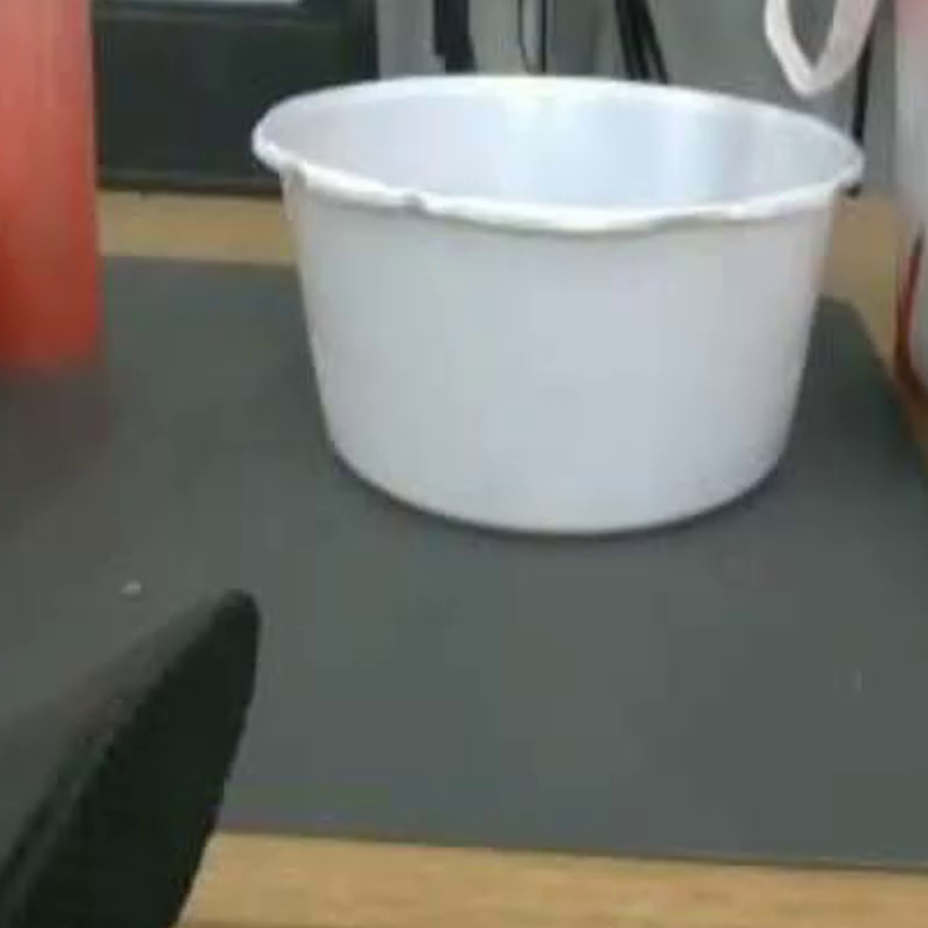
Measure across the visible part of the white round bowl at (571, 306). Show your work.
Real span ≈ 18.2 cm
Endpoints: (300, 298), (812, 314)
Span in the image = √((812 − 300)² + (314 − 298)²) = 512 px
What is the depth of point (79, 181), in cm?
48.3
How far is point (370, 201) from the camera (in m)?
0.346
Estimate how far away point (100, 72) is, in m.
0.743
